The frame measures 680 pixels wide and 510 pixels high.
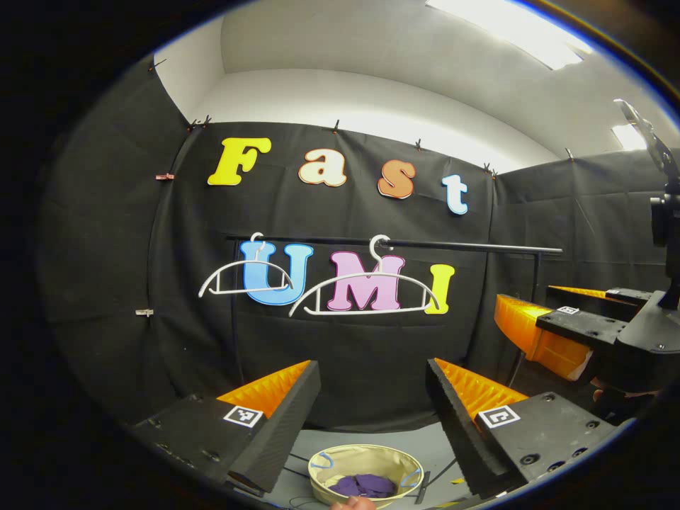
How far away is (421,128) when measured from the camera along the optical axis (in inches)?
56.32

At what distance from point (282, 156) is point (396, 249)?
77.4 cm

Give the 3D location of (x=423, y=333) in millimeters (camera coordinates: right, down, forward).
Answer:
(426, 471, 1066)

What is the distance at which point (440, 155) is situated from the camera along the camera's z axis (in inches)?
45.55

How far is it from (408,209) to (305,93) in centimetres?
121.1

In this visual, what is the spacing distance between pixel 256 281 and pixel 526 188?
1.54m

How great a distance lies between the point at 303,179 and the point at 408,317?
0.93 m

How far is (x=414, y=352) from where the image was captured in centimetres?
105.6

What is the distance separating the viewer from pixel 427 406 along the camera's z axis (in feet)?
3.56

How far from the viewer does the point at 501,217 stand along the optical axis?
1092mm

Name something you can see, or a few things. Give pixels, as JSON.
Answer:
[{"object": "black rail", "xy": [473, 246]}, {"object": "round beige laundry hamper", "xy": [374, 455]}]

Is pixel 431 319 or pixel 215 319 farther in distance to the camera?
pixel 431 319

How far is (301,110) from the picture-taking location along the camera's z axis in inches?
42.30

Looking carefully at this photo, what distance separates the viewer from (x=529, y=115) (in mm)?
1293

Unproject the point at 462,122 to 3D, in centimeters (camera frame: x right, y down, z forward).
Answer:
(103.9, -138.7, 149.3)

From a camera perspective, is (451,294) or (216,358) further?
(451,294)

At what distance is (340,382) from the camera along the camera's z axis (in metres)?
0.98
